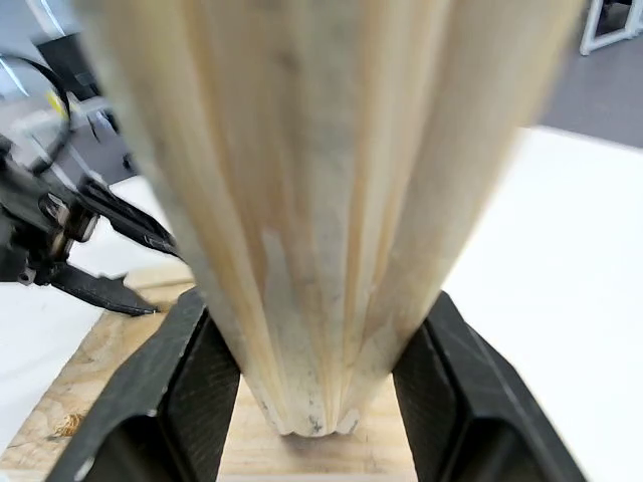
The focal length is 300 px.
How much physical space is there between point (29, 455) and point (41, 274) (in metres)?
0.119

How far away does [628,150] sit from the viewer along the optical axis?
0.265 metres

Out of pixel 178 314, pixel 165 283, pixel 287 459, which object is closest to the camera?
pixel 178 314

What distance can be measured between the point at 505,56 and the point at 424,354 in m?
0.050

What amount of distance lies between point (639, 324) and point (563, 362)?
49 millimetres

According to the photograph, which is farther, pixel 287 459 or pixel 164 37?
pixel 287 459

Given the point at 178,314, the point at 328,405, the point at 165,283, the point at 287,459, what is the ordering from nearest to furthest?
1. the point at 178,314
2. the point at 328,405
3. the point at 287,459
4. the point at 165,283

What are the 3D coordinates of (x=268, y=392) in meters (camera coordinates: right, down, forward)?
(-0.014, 0.037, 0.085)

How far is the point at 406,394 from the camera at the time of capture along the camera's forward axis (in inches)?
2.78

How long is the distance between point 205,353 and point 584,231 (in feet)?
0.869

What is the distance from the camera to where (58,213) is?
0.704ft

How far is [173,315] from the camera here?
6.7 centimetres

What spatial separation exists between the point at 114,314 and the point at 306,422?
208 millimetres

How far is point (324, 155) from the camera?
3.9cm

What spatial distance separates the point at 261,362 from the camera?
71 millimetres

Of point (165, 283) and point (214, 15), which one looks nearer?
point (214, 15)

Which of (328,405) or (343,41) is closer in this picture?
(343,41)

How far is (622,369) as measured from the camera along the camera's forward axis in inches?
5.82

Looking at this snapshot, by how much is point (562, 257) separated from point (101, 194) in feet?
1.082

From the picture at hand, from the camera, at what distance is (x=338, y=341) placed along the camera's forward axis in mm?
63

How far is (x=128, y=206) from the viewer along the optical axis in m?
0.236

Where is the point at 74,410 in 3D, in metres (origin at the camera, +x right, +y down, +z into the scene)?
(-0.148, 0.091, 0.184)

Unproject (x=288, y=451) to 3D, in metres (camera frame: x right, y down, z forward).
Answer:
(-0.013, 0.083, 0.133)
